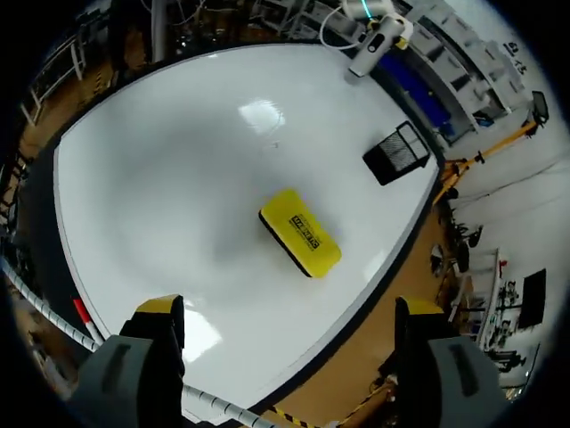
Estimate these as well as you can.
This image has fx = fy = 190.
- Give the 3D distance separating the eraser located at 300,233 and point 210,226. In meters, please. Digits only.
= 0.107
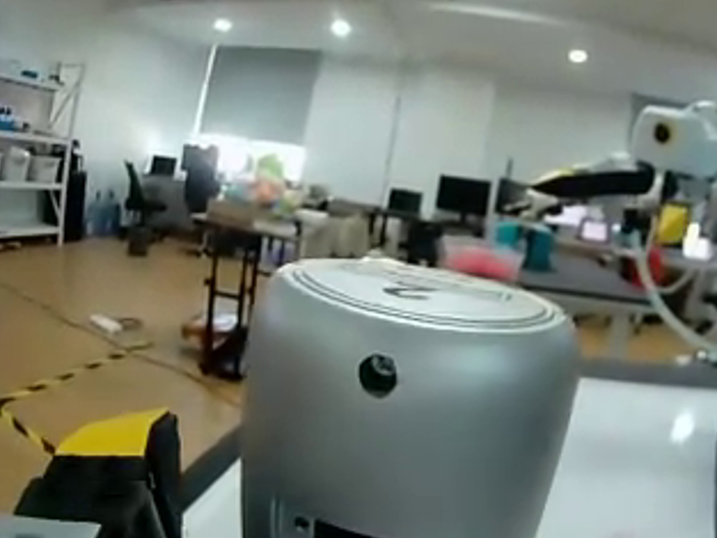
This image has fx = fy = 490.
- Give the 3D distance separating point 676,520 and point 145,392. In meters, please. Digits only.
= 2.063
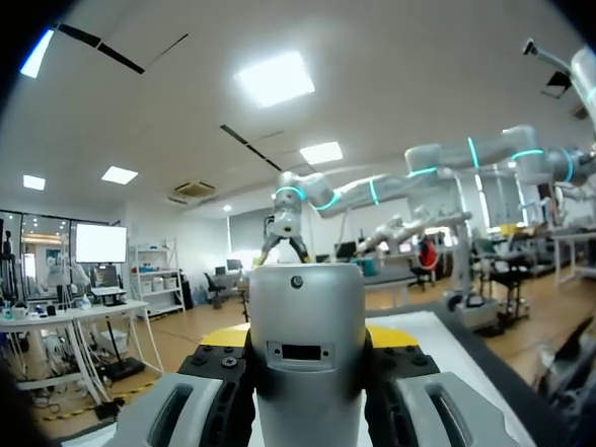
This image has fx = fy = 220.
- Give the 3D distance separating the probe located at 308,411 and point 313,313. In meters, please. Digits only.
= 0.046
